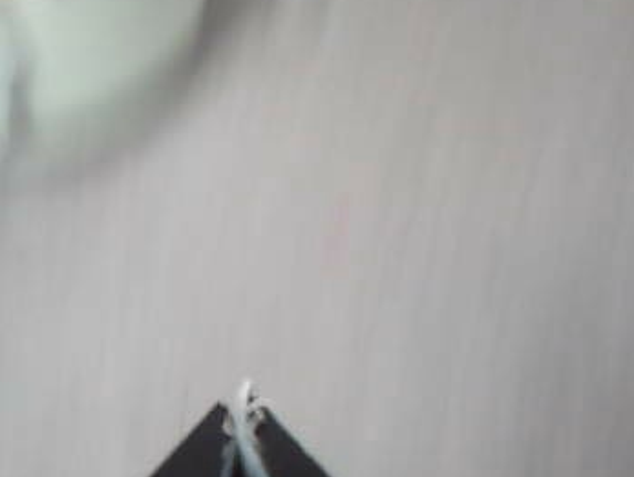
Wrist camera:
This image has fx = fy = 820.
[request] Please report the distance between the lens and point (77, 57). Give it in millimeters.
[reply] 409
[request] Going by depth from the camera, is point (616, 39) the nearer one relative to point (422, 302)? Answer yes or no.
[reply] no
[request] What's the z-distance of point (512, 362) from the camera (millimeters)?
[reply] 442
